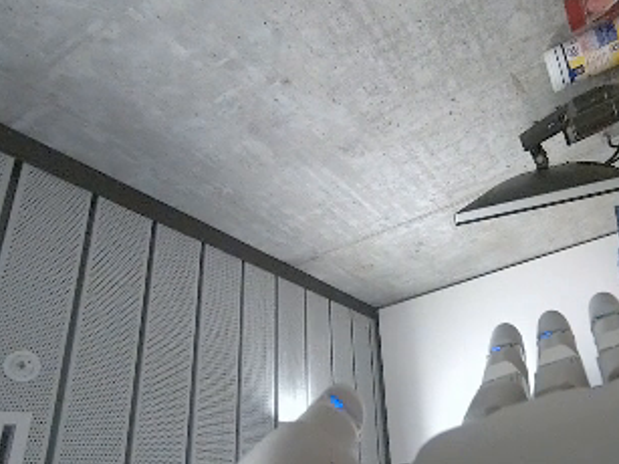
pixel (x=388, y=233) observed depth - 2.043 metres
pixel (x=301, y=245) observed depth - 2.130 metres
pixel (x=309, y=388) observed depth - 2.131 metres
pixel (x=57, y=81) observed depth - 1.399 metres
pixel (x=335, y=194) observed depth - 1.802 metres
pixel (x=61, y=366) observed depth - 1.429 metres
